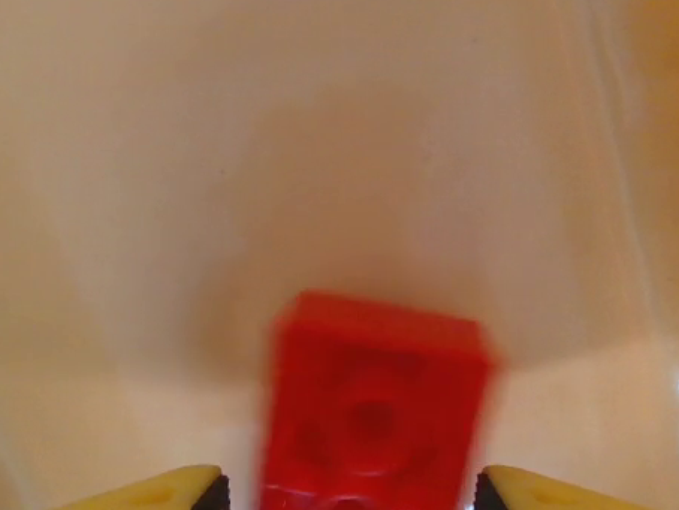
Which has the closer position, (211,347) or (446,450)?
(446,450)

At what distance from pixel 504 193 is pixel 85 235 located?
74mm

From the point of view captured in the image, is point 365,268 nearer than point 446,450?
No

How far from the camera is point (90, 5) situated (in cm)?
9.7

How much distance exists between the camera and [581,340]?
10.6 centimetres

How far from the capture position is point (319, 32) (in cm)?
9.7

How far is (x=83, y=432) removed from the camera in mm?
112

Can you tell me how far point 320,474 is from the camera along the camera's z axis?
0.086 metres

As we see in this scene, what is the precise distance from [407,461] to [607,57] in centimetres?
7.2

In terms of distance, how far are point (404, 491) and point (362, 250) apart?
41 millimetres

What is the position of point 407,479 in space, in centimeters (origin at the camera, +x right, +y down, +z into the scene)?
(1.0, 3.3, 8.5)

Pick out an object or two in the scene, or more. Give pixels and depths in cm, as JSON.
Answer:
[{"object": "red brick", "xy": [376, 419], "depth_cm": 8.4}, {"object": "red lego", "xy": [367, 470], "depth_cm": 8.4}]

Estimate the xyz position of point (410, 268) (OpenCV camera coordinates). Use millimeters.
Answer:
(13, 2, 105)

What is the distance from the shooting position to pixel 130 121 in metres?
0.101

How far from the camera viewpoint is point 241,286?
0.106 m

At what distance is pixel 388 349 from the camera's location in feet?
0.269

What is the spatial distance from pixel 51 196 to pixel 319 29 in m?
0.055
